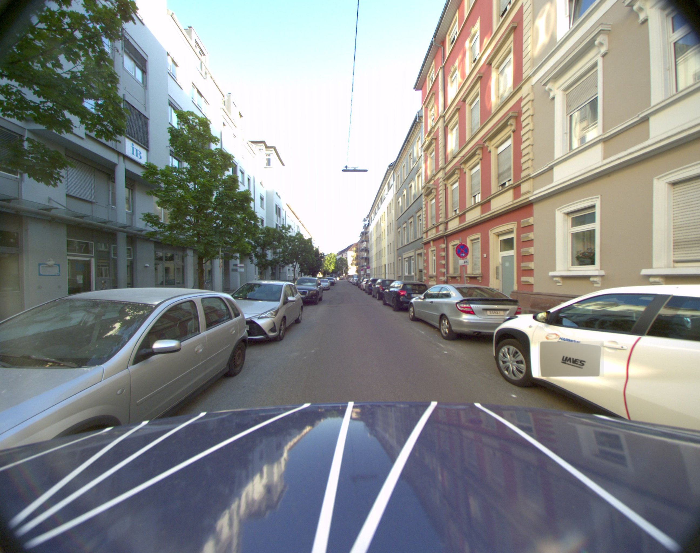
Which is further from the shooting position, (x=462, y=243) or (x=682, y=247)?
(x=462, y=243)

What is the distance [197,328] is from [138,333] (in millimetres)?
811

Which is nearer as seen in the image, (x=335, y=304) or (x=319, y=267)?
(x=335, y=304)

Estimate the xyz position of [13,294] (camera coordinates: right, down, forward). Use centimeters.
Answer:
(-1029, 46, 750)

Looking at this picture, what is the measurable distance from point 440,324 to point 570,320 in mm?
3736

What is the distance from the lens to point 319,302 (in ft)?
55.7

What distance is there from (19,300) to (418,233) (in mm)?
22195

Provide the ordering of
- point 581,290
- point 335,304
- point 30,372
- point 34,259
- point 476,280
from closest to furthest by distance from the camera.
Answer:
point 30,372
point 581,290
point 34,259
point 476,280
point 335,304

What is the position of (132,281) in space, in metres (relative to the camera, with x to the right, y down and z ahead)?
(-10.42, 0.09, 11.72)

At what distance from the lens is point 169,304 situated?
3.24 m

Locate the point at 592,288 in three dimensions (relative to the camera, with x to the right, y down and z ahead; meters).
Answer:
(6.55, 0.26, 6.68)

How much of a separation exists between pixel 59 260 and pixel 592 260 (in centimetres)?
1726

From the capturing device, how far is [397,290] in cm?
1151

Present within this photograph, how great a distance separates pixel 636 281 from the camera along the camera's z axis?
225 inches

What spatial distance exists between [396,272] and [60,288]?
27005mm

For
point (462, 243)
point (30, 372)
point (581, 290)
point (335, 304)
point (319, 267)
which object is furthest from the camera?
point (319, 267)

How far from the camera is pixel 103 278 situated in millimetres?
12407

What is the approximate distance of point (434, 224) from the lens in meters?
18.0

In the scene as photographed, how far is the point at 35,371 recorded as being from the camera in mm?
1902

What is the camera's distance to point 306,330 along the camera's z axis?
814cm

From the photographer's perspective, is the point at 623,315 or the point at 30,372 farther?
the point at 623,315

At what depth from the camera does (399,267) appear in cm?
2965

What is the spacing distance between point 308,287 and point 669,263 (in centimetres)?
1371
